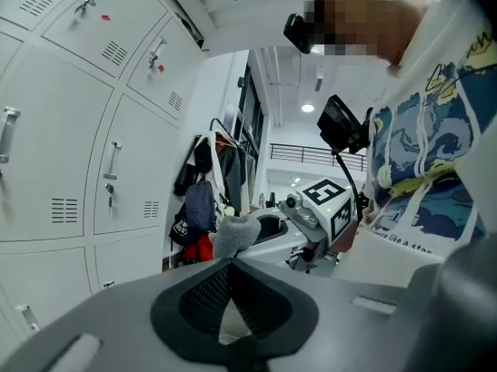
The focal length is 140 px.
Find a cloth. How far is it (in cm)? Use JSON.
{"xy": [235, 233], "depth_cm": 14.1}
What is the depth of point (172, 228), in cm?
108.8
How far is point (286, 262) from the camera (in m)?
0.177
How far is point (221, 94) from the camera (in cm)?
166.2
